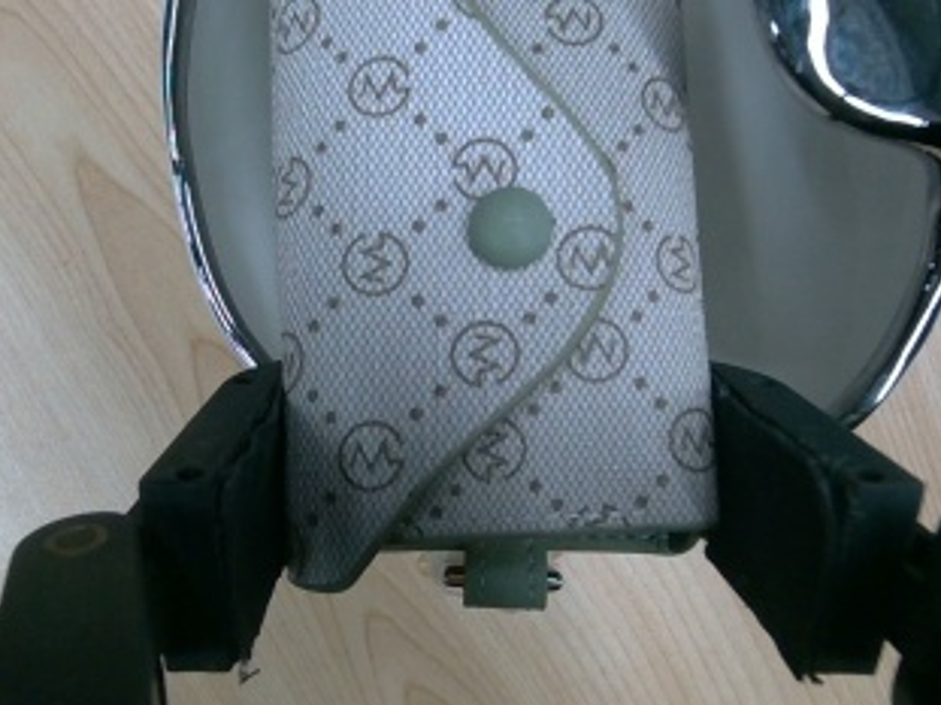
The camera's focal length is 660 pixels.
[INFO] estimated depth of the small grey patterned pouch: 0.080 metres.
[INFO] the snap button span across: 0.010 metres.
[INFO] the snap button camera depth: 0.080 metres.
